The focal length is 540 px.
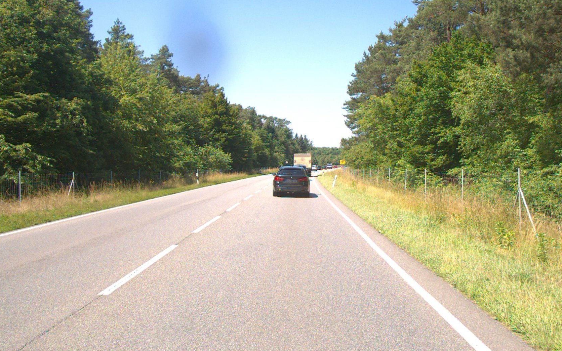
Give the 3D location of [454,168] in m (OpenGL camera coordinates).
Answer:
(11.06, 0.44, -34.23)

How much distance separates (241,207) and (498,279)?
14.0 m

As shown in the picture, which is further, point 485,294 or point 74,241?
point 74,241

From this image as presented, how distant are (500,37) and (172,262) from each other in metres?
18.4

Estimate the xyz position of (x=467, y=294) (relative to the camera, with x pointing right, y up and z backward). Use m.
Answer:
(2.27, -1.39, -6.59)

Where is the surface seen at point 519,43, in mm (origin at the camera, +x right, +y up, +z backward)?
(7866, 4158, -17609)

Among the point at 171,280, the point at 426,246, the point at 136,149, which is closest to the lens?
the point at 171,280

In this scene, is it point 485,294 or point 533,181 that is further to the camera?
point 533,181

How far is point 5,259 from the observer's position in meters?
8.85

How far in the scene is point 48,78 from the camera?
103 feet

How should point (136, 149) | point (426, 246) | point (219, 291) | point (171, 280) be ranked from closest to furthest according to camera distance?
1. point (219, 291)
2. point (171, 280)
3. point (426, 246)
4. point (136, 149)

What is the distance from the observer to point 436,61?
133 ft

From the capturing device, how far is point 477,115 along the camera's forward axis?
25.0 m

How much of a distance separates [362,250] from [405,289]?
3.17 meters

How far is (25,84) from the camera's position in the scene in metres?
26.3

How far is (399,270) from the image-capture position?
26.3ft

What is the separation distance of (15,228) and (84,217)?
117 inches

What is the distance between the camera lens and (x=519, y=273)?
7.11 m

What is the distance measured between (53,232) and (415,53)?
1534 inches

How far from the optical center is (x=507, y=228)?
1045 centimetres

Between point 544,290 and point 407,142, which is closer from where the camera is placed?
point 544,290

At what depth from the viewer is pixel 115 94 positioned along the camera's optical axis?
126 feet

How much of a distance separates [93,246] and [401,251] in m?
5.72
